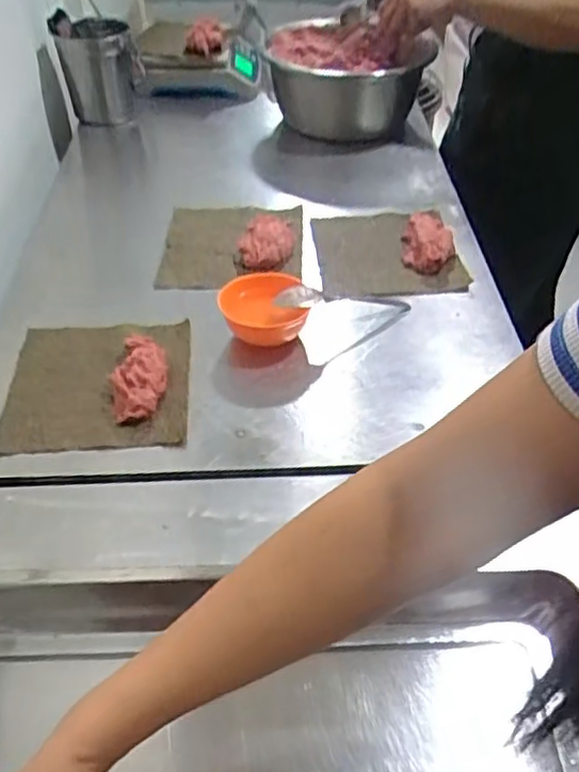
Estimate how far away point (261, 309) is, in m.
0.773
